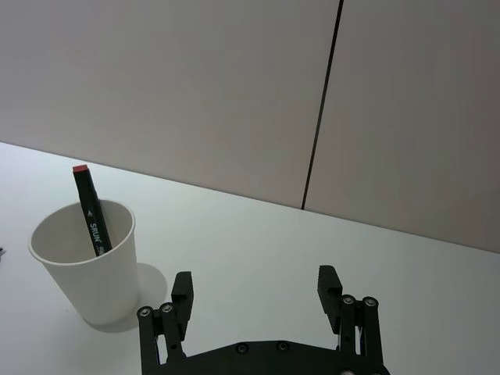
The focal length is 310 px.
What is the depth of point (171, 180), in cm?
55.7
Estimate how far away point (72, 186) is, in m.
0.530
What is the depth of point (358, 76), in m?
0.365
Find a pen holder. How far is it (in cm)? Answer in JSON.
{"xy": [99, 285], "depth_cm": 27.7}
